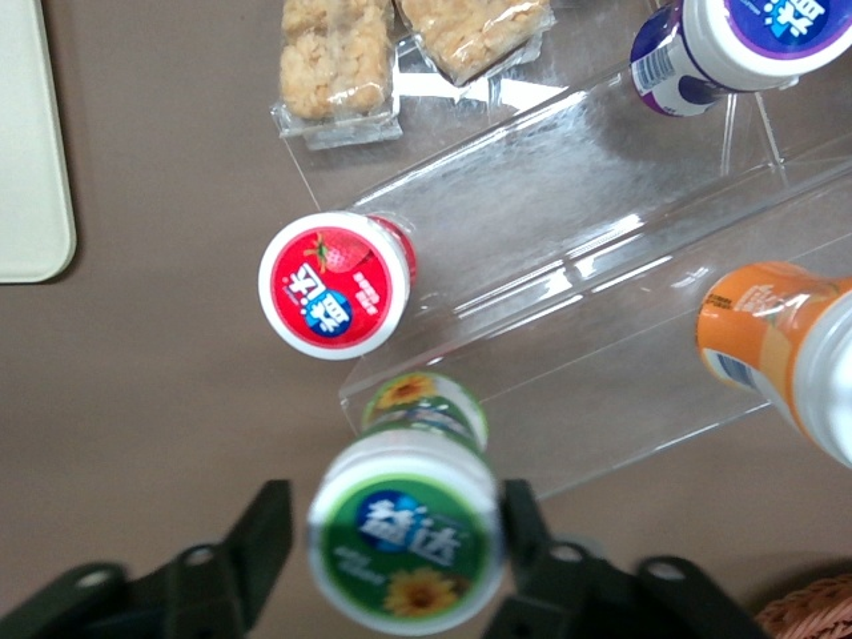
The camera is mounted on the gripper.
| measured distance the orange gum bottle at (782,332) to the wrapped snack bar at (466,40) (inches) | 9 |
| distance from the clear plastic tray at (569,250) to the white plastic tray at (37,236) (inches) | 15 |
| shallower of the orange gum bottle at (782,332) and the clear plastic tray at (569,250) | orange gum bottle |
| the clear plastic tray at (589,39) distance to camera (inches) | 13 |
